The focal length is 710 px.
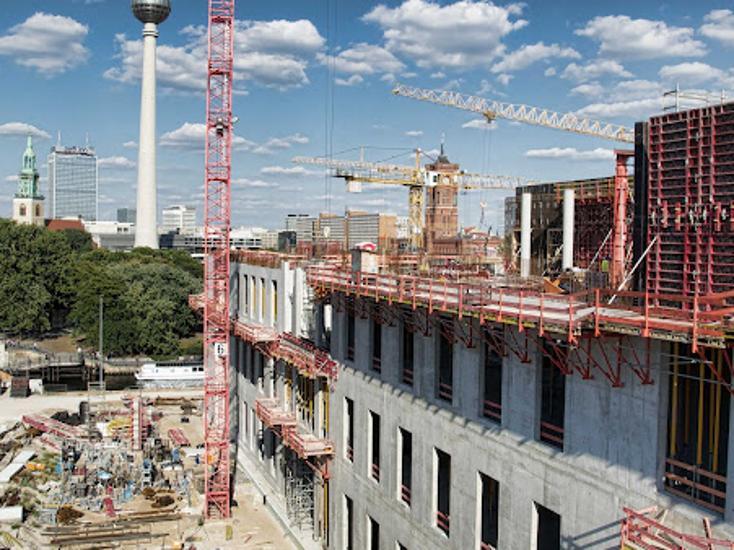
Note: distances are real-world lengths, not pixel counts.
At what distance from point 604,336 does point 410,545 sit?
37.5 ft

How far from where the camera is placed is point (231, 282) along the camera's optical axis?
147 ft

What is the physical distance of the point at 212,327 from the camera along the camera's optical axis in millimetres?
40170

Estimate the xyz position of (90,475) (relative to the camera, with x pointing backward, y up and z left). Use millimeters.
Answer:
(-42387, -11669, 16008)

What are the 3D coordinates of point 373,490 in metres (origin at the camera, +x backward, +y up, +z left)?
(-25.04, -7.58, -0.25)

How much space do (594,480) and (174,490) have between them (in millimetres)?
31414

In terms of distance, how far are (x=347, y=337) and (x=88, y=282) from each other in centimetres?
6188

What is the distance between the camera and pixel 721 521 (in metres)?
11.8

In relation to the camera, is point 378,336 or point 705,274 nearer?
point 705,274

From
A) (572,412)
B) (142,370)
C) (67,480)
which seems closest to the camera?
(572,412)

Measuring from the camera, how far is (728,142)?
1559 cm

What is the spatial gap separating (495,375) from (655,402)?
703 centimetres

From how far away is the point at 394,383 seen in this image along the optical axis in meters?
23.5

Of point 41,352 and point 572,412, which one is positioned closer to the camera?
point 572,412

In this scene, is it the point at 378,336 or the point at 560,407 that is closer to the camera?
the point at 560,407

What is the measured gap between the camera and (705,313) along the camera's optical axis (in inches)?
431

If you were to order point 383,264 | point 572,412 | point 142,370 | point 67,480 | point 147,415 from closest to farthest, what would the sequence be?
point 572,412 < point 383,264 < point 67,480 < point 147,415 < point 142,370

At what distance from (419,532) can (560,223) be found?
17230 mm

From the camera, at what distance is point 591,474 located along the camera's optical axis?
14.7 meters

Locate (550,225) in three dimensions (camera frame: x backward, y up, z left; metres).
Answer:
(-33.93, 2.41, -8.94)

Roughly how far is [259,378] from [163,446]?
13.9 m

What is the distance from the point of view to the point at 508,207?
4056 centimetres

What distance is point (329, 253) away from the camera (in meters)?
39.1
